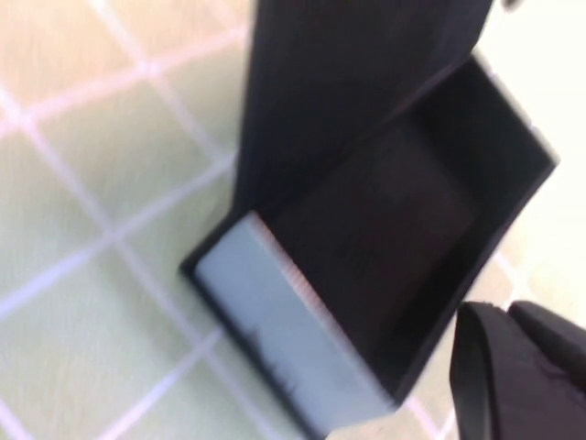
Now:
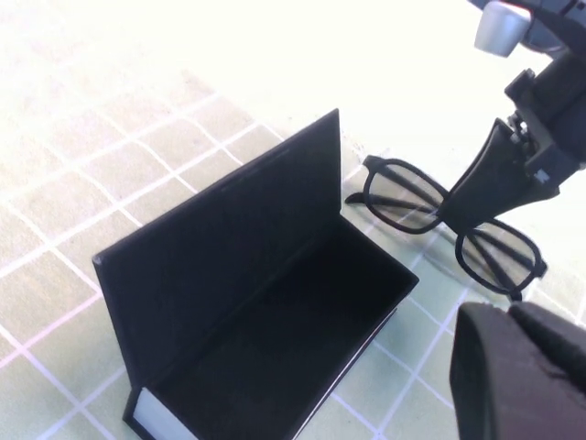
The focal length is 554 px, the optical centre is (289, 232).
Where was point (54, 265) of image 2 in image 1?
[77, 2]
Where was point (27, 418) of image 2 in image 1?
[28, 236]
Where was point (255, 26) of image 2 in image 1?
out of view
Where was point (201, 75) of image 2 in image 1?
out of view
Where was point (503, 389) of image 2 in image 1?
on the gripper
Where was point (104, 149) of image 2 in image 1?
out of view
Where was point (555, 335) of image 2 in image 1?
on the gripper
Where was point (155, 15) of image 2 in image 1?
out of view
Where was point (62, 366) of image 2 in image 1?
[88, 164]
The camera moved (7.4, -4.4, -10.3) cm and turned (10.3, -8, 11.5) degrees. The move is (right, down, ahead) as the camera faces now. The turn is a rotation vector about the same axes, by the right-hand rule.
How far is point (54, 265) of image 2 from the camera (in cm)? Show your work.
Same point in image 1: (77, 2)
Lens distortion: small
Without the rotation = (77, 2) rotated by (-10.3, 8, -11.5) degrees = (141, 153)
Parallax in y = 153 − 265 = -112 px
Pixels from centre = 153 − 232 = -79 px
Depth = (focal length × move down − pixels from centre × move ahead) ÷ parallax = (554 × (-4.4) − (-79) × (-10.3)) ÷ (-112) = (-2437.6 − 813.7) ÷ (-112) = -3251.3 ÷ (-112) = 29.0 cm
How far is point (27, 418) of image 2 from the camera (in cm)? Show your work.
Same point in image 1: (28, 236)
Lens distortion: small
Without the rotation = (28, 236) rotated by (-10.3, 8, -11.5) degrees = (127, 377)
Parallax in x = 127 − 27 = 100 px
Pixels from centre = 127 − 289 = -162 px
Depth = (focal length × move right − pixels from centre × move ahead) ÷ parallax = (554 × 7.4 − (-162) × (-10.3)) ÷ 100 = (4099.6 − 1668.6) ÷ 100 = 2431 ÷ 100 = 24.3 cm
